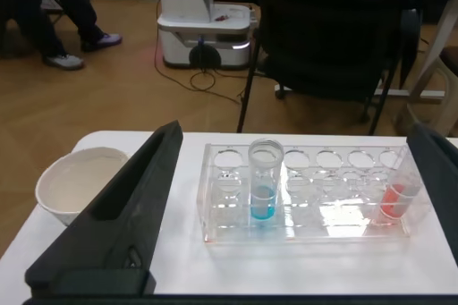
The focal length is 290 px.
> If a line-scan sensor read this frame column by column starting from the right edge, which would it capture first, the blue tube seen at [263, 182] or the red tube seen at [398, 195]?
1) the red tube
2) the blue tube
1)
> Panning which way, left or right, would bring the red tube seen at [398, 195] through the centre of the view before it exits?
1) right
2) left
1)
